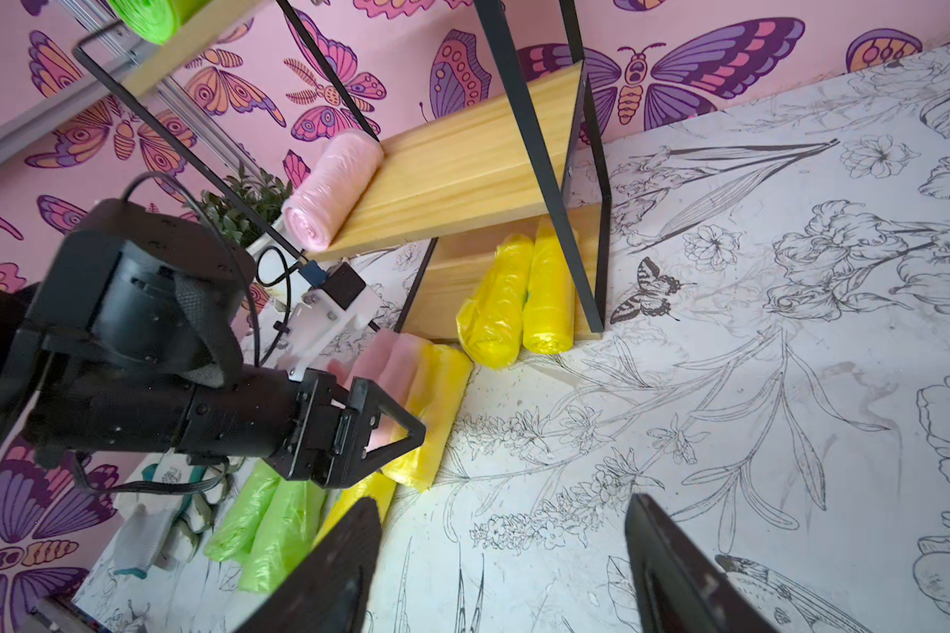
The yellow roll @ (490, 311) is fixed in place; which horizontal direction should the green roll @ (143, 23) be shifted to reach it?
right
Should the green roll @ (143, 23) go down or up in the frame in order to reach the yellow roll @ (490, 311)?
down
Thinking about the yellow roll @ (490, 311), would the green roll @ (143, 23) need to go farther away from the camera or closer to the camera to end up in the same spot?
farther
